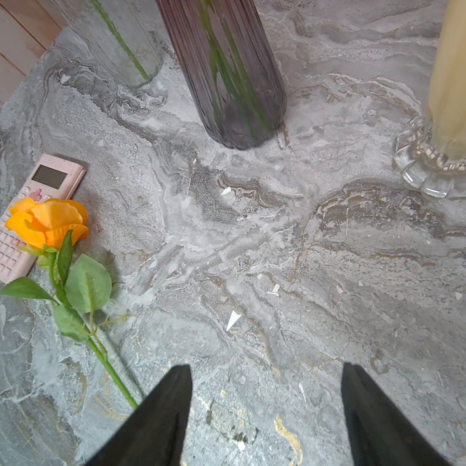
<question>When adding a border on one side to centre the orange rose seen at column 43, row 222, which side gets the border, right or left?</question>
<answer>Left.</answer>
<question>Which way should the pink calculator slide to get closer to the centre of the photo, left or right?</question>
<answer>Right.</answer>
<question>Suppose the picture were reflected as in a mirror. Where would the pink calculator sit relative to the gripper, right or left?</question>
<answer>Right.</answer>
